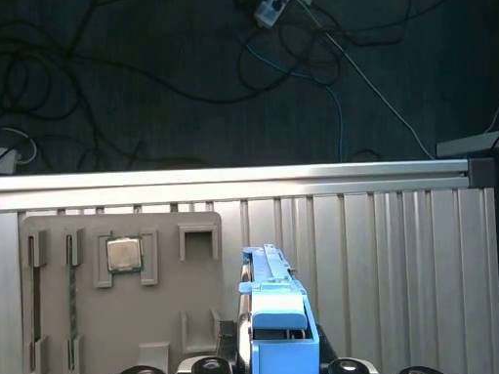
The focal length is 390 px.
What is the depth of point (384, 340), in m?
0.472
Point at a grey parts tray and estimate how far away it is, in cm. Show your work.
Position in the image: (123, 288)
Endpoints: (22, 315), (215, 308)
Size in the image = sqrt((215 - 22)^2 + (315 - 308)^2) = 193 px
True size ≈ 20.0 cm
Distance = focal length * true size / size in the image = 390 * 20.0 / 193 = 40.4 cm
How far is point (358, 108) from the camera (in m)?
1.387
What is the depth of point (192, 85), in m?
1.281
